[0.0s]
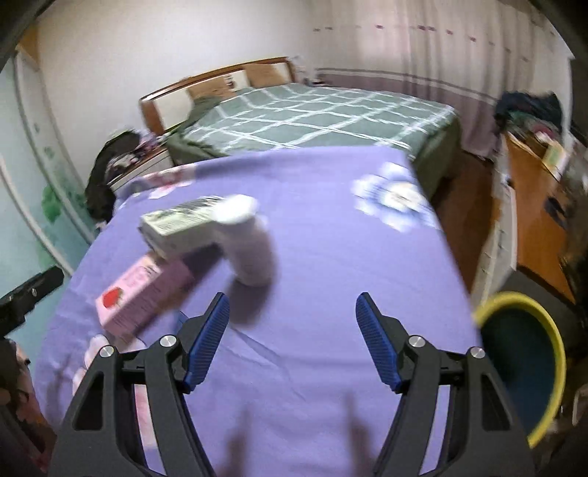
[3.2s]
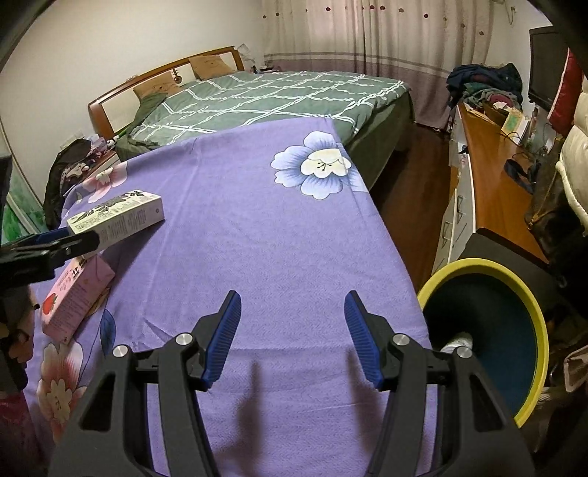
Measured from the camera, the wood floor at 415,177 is 149.0 centimetres away.
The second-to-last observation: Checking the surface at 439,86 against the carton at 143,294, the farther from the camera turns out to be the surface at 439,86.
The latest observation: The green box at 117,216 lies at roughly 18.4 centimetres from the camera.
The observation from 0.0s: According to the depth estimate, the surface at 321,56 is 243.1 centimetres from the camera.
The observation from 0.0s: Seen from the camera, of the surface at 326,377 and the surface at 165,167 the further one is the surface at 165,167.
